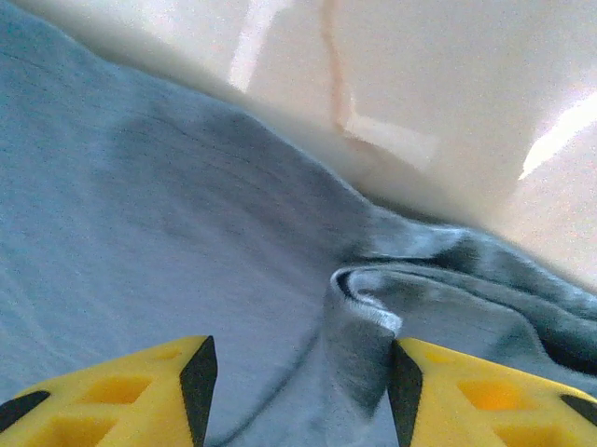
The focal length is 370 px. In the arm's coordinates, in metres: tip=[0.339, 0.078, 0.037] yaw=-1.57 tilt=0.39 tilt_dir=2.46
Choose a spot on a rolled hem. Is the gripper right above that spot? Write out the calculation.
Rolled hem: at (359, 303)
Spot straight below the gripper: (319, 290)
Gap right in the image ≈ 0.012 m
Gap up in the image ≈ 0.010 m (as if seen from straight overhead; perspective puts the point's pixel below the landing spot)
Image right, in the arm's axes = (cos(yaw), sin(yaw)) = (cos(-1.57), sin(-1.57)) = (0.001, -1.000)
Image up, in the arm's axes = (-sin(yaw), cos(yaw)) = (1.000, 0.001)
Move = gap right * image right + gap up * image up = 0.012 * (0.001, -1.000) + 0.010 * (1.000, 0.001) = (0.010, -0.012) m
Target = tip + move = (0.339, 0.078) + (0.010, -0.012) = (0.349, 0.066) m
Length of the move = sqrt(0.010^2 + (-0.012)^2) = 0.016 m
Lined up (within 0.02 m)? 0.016 < 0.02, so yes
